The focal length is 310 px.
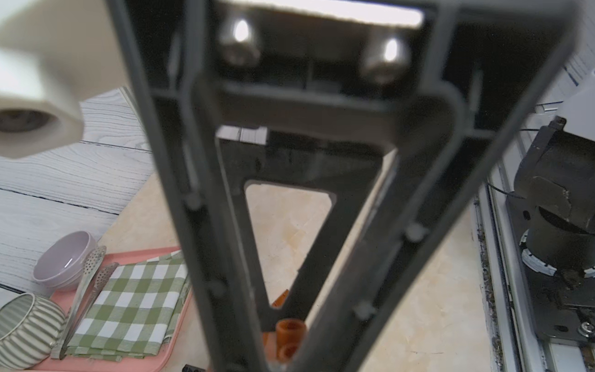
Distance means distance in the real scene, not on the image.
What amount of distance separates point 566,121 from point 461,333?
201mm

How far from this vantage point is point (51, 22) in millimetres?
71

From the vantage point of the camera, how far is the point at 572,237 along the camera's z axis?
0.329 metres

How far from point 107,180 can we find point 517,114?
2.573 ft

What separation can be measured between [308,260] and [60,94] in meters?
0.088

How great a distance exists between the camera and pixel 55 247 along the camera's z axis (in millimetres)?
496

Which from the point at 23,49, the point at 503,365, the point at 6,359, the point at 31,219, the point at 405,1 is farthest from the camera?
the point at 31,219

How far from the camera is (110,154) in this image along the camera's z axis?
27.32 inches

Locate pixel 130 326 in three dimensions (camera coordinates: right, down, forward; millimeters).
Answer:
(-236, 186, 390)

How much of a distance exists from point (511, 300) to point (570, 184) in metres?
0.132

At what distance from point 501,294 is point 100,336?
50.7 centimetres

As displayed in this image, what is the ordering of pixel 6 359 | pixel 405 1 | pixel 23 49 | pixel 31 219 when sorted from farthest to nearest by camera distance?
pixel 31 219
pixel 6 359
pixel 23 49
pixel 405 1

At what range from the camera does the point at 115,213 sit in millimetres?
670

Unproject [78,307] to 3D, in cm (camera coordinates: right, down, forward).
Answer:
(-34.2, 17.7, 42.3)

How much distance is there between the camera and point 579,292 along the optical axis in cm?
33.2

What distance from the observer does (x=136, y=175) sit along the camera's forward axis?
0.744 metres

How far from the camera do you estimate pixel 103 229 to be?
637mm

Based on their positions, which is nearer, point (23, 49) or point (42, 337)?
point (23, 49)

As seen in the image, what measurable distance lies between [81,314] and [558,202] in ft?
1.941

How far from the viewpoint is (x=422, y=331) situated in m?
0.338

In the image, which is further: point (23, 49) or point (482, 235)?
point (482, 235)

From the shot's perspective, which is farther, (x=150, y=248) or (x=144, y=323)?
(x=150, y=248)

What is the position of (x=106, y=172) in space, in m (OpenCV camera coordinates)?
(-0.446, -0.028, 0.676)
